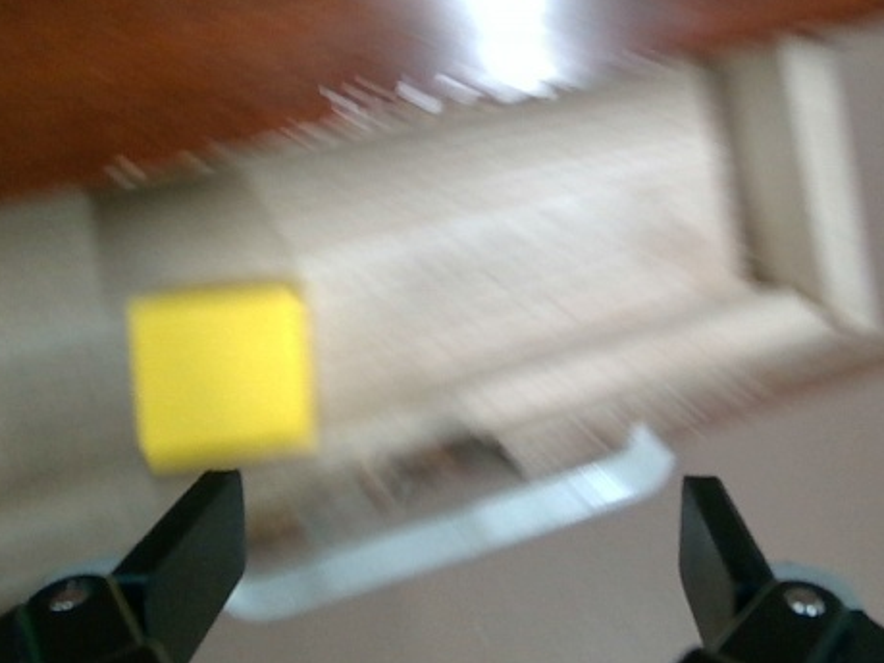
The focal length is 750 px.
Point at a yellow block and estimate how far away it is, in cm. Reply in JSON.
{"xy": [220, 380], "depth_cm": 24.0}
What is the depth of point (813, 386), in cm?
26.6
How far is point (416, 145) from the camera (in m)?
0.298
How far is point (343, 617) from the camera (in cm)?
40.8
